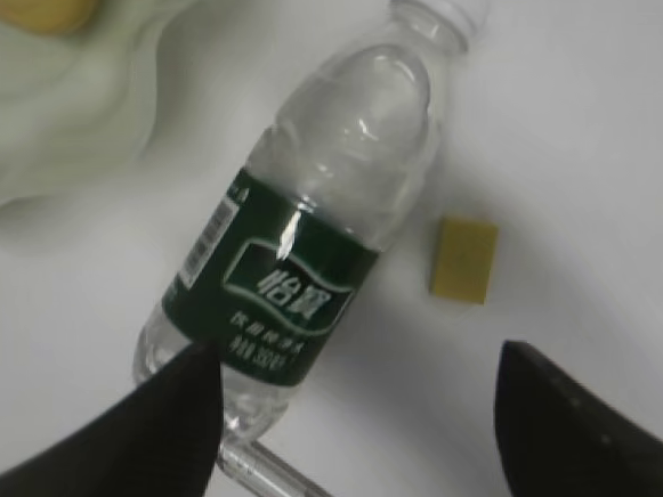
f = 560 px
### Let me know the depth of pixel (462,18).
around 0.190 metres

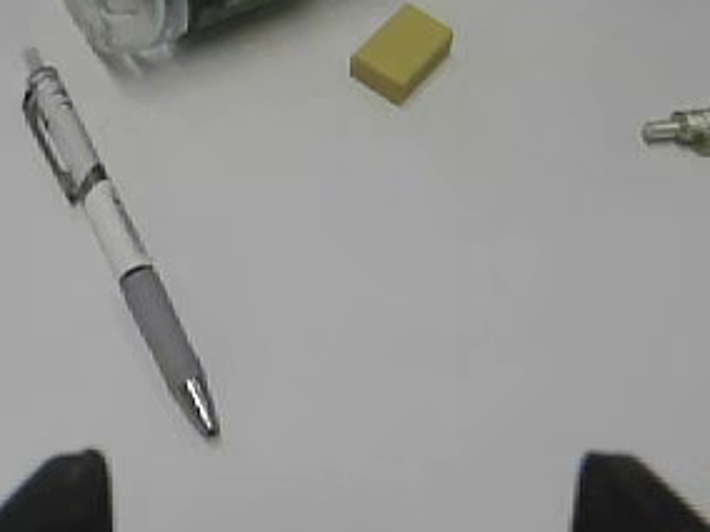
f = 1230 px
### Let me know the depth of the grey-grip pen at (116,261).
around 0.368 metres

